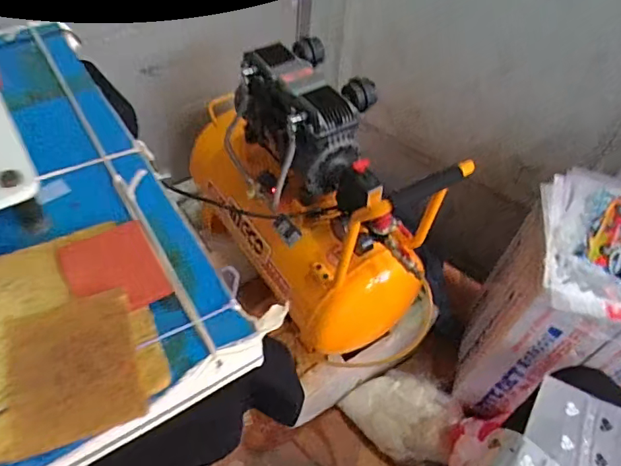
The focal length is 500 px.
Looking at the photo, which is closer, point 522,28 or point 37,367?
point 37,367

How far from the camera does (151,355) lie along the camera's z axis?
41.8cm

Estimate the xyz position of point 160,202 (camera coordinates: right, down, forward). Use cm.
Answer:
(-16.1, -3.2, 53.6)

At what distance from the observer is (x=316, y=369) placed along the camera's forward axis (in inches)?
49.16

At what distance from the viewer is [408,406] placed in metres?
1.348

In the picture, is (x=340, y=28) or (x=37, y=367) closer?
(x=37, y=367)

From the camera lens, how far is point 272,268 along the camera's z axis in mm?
1162

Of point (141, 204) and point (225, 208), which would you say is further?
point (225, 208)

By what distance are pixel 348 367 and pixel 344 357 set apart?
30 millimetres

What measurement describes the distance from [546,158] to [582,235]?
31.8 centimetres

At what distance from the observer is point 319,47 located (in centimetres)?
105.4

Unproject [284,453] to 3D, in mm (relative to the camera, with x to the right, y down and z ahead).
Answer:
(-71, 592, 1345)

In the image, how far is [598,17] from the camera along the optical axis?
978 millimetres

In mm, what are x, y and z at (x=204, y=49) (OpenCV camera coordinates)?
(-302, -524, 1431)

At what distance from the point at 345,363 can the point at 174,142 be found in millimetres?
827

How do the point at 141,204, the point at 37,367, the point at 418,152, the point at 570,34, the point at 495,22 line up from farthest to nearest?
the point at 418,152
the point at 495,22
the point at 570,34
the point at 141,204
the point at 37,367

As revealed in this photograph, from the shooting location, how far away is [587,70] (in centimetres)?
103.9

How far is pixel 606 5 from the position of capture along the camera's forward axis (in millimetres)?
959

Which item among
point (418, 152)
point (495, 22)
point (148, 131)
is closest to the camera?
point (495, 22)

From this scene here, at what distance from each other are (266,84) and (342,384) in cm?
75.9

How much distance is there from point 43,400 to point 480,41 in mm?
1196

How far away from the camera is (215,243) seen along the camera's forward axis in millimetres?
1472

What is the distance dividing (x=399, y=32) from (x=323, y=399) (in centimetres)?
97.9
